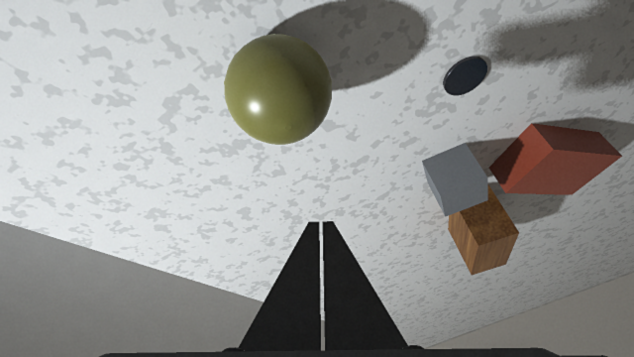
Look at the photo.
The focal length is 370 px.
the cube seen at (456, 179) depth (from camera): 21.4 cm
the block seen at (553, 161)/the spot at (9, 228) farther from lens: The spot at (9, 228)
nearest to cam (the ball seen at (277, 89)|the coin seen at (465, 75)): The ball
depth at the spot at (175, 73): 14.7 cm
how much farther the spot at (433, 307) is than the spot at (561, 52): 30.8 cm
